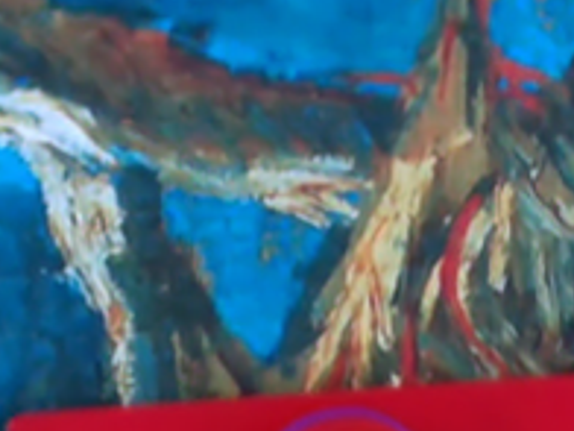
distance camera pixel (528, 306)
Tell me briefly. Along the camera's viewing axis, pixel (528, 306) is 0.369 m out.
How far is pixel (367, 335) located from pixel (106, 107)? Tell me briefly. Measured point to point, pixel (367, 335) and pixel (106, 107) are 0.097 m apart.
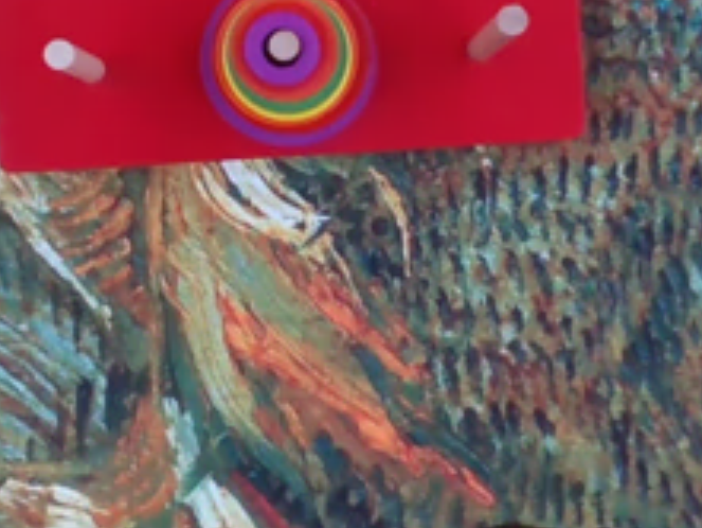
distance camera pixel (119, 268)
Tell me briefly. Along the camera's viewing axis, pixel (119, 268) is 0.441 m out.
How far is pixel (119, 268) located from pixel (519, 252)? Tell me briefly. Measured point to point, pixel (119, 268) and pixel (519, 252) are 0.124 m apart.
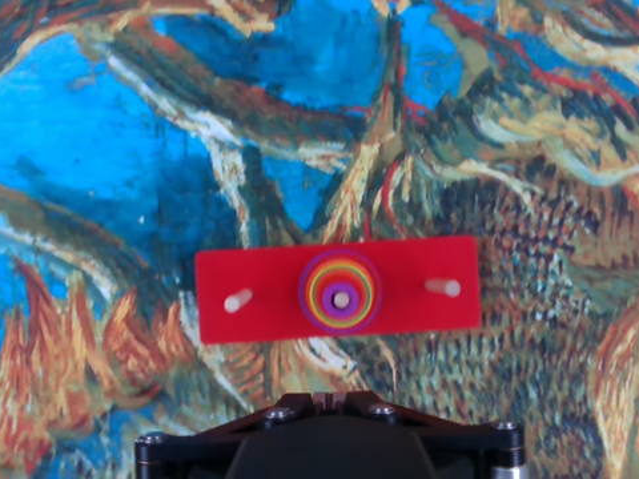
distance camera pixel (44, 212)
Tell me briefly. Along the camera's viewing axis, pixel (44, 212) is 0.388 m out.
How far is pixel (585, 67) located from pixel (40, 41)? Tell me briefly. Measured point to point, pixel (585, 67) and pixel (40, 41) are 0.350 m apart.
